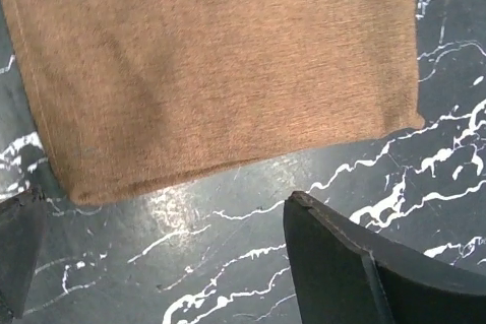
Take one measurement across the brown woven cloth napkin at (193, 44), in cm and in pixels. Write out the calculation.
Real span ≈ 23.7 cm
Endpoints: (16, 52), (413, 36)
Apparent span = sqrt((413 - 16)^2 + (52 - 36)^2) = 397 px
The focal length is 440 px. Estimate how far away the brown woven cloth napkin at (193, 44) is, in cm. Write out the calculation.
Depth = focal length * real span / apparent span = 440 * 23.7 / 397 = 26.3 cm
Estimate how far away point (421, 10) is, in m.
0.303
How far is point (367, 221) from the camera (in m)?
0.306
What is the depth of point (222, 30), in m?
0.252
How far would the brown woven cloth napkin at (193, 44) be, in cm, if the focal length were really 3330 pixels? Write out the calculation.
Depth = focal length * real span / apparent span = 3330 * 23.7 / 397 = 198.8 cm
